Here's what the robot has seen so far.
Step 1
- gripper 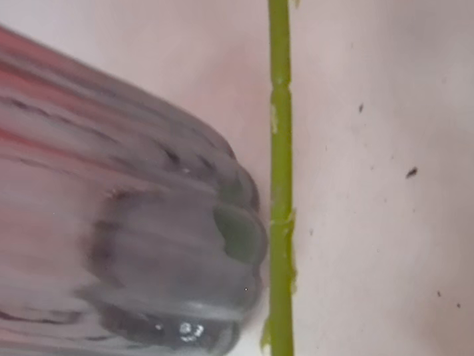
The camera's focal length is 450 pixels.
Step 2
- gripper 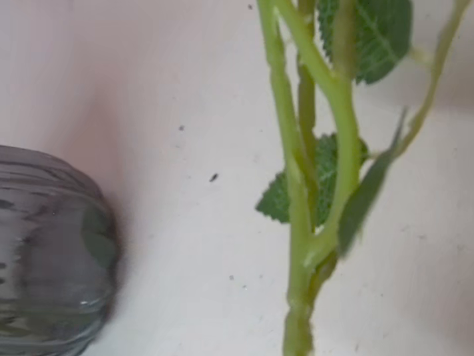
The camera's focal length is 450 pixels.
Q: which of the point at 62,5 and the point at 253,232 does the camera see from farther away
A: The point at 62,5.
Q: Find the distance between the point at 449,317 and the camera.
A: Roughly 127 mm.
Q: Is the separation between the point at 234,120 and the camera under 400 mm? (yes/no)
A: Yes.
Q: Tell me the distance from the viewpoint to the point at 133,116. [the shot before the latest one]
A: Roughly 122 mm.
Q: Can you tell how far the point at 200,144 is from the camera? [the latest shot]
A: Roughly 206 mm.
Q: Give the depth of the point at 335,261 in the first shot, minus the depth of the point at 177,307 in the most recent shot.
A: -32 mm.
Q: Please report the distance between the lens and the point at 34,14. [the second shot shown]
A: Roughly 319 mm.
